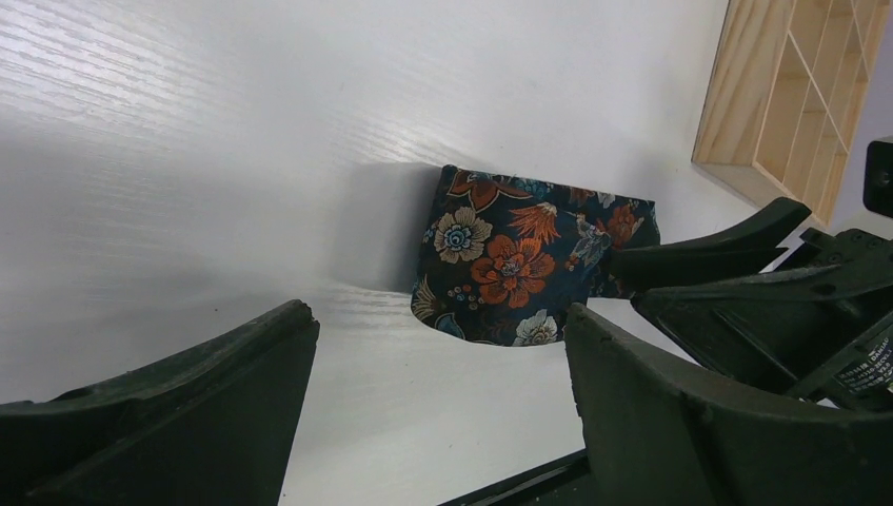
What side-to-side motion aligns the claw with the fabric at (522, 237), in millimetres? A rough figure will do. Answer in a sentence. The off-center distance of the fabric from the gripper centerline is 31 millimetres right.
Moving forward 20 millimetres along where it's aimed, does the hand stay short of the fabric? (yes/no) yes
